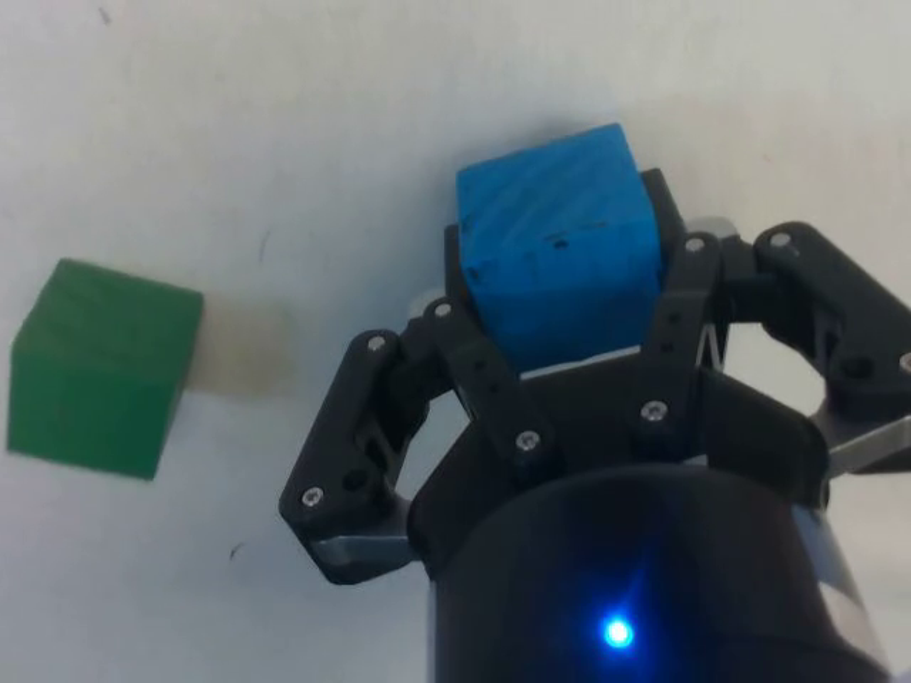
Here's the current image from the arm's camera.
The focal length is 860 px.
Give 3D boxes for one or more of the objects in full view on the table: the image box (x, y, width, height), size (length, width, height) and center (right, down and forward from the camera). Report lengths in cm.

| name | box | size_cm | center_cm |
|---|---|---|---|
| green cube | [7, 259, 195, 221] | [5.0, 4.8, 5.0] | [-12.0, 0.8, 30.3] |

